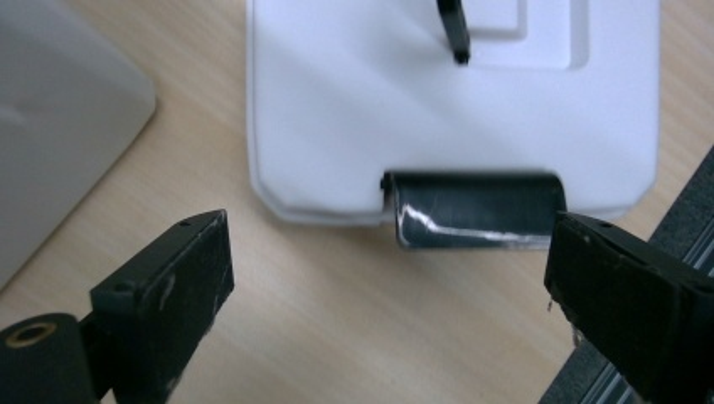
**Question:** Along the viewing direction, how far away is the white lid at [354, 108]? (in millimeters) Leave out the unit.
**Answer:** 150

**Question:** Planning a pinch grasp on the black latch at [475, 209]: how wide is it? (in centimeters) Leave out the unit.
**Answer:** 3

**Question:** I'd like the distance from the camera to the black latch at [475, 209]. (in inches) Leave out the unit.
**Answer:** 5

